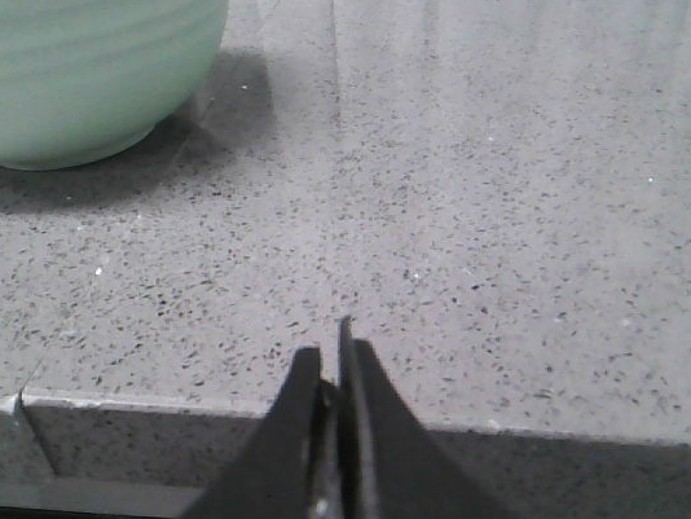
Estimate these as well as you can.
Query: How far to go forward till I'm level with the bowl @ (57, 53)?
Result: To be level with the bowl @ (57, 53), the gripper must still advance 137 mm.
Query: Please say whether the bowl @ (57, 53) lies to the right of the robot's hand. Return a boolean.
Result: false
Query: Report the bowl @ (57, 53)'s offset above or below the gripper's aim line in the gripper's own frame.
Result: The gripper's vertical error to the bowl @ (57, 53), expressed in its own frame, is 46 mm up.
